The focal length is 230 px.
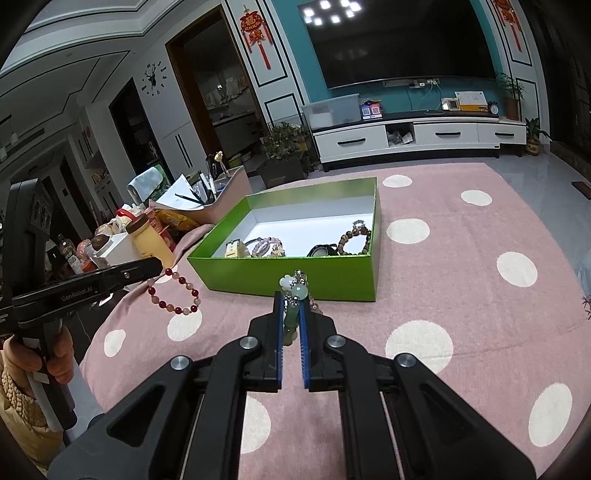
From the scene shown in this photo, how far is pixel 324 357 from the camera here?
7.1 centimetres

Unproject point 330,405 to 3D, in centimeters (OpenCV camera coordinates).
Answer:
(3.5, 15.5, 16.9)

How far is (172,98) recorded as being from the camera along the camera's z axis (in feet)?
7.048

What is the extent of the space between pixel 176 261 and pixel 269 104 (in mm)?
2025

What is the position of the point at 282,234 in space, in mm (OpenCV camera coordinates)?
(-20, -11, 444)

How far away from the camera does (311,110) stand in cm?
165.3

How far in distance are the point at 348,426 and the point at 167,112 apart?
10.711 feet

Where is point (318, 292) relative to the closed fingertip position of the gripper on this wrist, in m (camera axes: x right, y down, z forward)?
(0.031, 0.028, 0.143)

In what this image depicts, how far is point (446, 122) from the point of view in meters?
1.317

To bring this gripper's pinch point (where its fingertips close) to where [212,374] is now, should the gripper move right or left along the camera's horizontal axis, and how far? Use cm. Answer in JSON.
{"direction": "left", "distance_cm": 2.6}

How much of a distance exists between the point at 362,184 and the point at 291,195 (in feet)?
0.461

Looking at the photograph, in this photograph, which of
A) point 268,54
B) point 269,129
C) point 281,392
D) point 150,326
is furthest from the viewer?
point 269,129

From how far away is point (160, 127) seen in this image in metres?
2.471

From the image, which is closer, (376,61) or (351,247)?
(351,247)

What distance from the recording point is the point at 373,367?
0.197 feet

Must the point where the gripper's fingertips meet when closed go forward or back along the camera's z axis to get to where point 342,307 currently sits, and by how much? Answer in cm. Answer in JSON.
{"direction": "forward", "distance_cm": 13.5}

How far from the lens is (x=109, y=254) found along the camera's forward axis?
0.403 m

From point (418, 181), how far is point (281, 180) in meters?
1.577

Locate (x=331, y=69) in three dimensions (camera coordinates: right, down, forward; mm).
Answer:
(349, -1496, 1573)

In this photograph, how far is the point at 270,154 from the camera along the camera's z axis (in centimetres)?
204.7

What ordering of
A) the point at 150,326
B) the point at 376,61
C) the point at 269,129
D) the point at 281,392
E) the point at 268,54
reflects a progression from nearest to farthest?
the point at 281,392 < the point at 150,326 < the point at 376,61 < the point at 268,54 < the point at 269,129

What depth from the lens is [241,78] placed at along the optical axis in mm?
3276

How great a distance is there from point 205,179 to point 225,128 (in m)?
2.967

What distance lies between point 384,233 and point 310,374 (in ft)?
1.069

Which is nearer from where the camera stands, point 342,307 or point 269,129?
point 342,307

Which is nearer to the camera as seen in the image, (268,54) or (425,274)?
(425,274)

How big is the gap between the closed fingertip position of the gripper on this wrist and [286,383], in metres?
0.134
